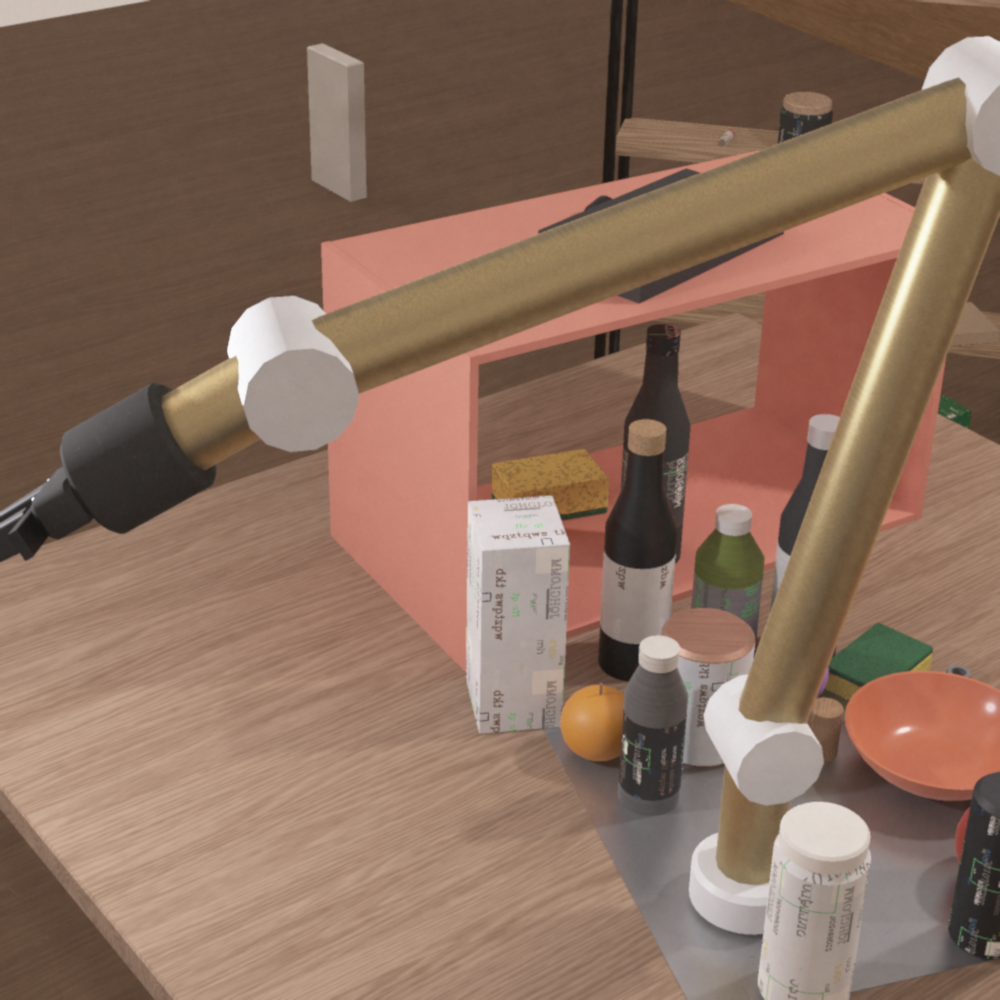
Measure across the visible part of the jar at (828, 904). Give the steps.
Physical size ~ 6.1 cm
Edges: (768, 897), (862, 908)
Apparent size = sqrt((862 - 768)**2 + (908 - 897)**2) = 95 px
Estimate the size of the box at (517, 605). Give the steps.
Physical size ~ 19.3 cm
Edges: (516, 730), (519, 498)
Apparent size = sqrt((519 - 516)**2 + (730 - 498)**2) = 232 px
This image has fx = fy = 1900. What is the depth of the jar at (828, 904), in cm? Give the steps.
Distance = focal length * physical size / apparent size = 1900 * 6.1 / 95 = 122.0 cm
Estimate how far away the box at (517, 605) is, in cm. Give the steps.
Distance = focal length * physical size / apparent size = 1900 * 19.3 / 232 = 158.1 cm
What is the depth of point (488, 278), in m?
1.047
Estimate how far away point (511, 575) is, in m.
1.483
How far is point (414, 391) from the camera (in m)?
1.579
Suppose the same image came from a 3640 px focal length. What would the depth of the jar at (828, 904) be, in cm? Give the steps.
Distance = focal length * physical size / apparent size = 3640 * 6.1 / 95 = 233.7 cm
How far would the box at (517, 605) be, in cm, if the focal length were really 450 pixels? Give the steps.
Distance = focal length * physical size / apparent size = 450 * 19.3 / 232 = 37.4 cm
